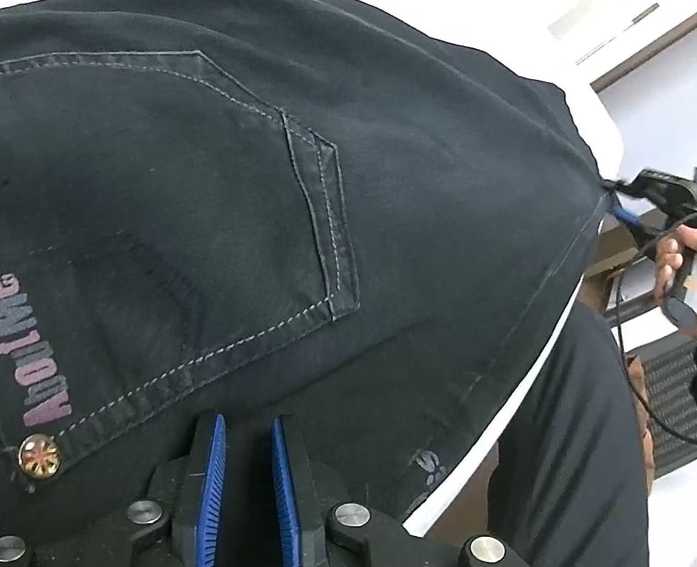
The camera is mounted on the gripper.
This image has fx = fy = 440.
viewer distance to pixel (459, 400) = 17.5 cm.
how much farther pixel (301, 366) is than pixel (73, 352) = 4.4 cm.
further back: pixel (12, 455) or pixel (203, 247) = Pixel (203, 247).
